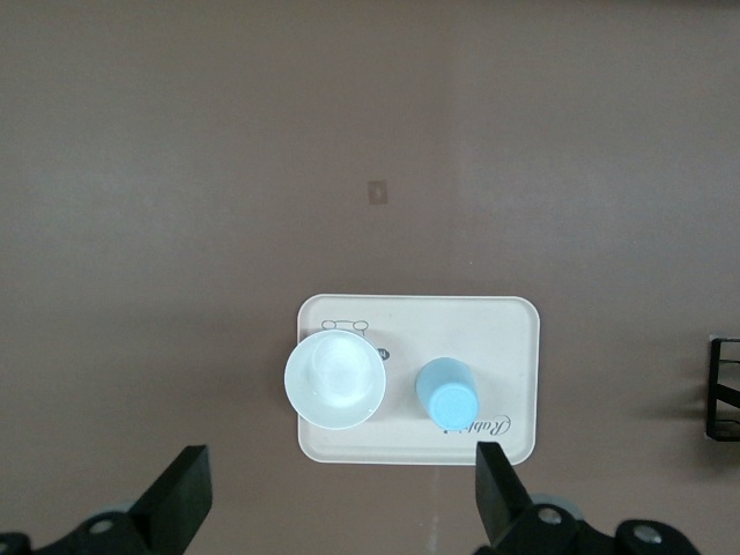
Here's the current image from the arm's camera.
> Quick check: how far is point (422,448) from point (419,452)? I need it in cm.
About 0.8 cm apart.
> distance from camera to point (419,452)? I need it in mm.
Maybe 583 mm.
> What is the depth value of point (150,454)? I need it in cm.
59.4 cm from the camera.
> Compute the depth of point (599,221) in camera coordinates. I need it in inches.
22.0 in, roughly.
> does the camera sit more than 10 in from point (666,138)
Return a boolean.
true
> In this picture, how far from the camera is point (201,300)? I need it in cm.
Its depth is about 57.8 cm.
